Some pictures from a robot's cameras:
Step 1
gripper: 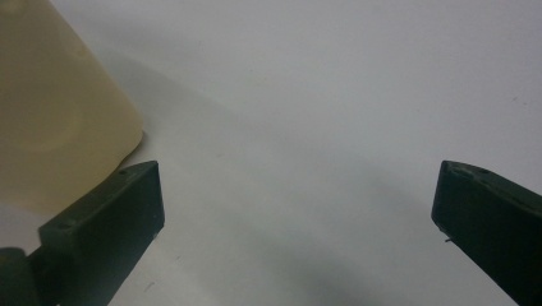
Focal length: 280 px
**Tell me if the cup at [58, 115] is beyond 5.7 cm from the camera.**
yes

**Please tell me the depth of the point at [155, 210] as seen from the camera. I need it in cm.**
8.5 cm

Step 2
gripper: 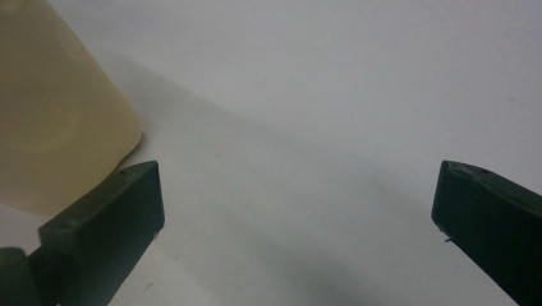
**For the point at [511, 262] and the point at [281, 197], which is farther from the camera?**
the point at [281, 197]

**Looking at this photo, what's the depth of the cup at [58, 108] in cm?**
13.5 cm

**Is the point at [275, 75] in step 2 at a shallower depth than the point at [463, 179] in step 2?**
no

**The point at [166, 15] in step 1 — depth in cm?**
28.5 cm

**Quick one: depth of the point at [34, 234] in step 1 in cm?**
16.8 cm

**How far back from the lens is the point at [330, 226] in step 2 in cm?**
14.8 cm

